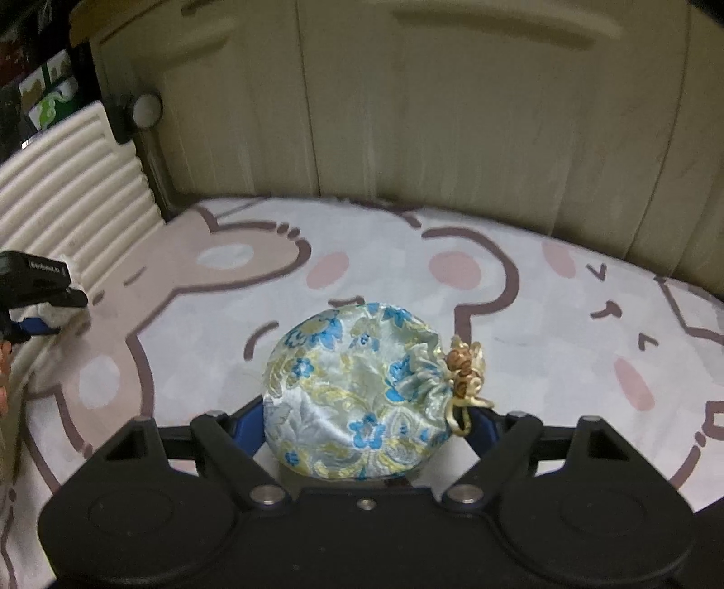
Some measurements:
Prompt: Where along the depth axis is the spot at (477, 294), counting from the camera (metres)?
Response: 0.247 m

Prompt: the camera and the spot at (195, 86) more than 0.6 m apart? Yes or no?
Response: no

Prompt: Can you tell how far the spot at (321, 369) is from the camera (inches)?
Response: 4.7 in

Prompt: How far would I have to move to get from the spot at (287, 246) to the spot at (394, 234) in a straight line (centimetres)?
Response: 9.9 cm

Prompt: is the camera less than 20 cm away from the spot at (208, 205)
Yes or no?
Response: no

